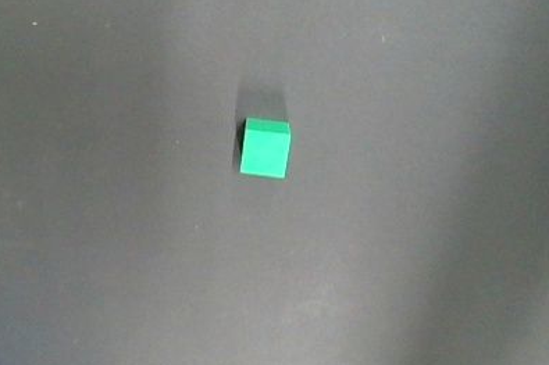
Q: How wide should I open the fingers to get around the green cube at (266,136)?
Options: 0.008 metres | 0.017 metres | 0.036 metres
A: 0.036 metres
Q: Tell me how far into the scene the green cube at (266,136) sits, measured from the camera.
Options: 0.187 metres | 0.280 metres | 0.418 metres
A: 0.418 metres
